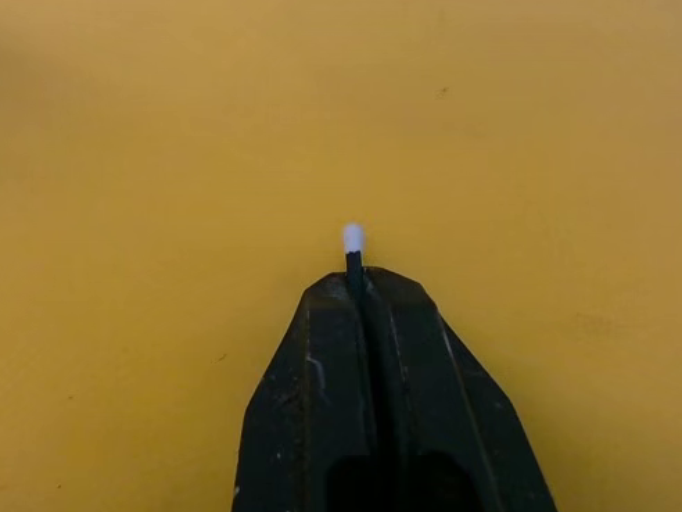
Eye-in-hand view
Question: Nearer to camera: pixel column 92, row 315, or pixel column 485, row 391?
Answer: pixel column 485, row 391

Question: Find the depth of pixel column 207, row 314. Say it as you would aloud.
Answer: one hundred three millimetres

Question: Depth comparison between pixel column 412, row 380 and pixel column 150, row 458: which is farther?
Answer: pixel column 150, row 458

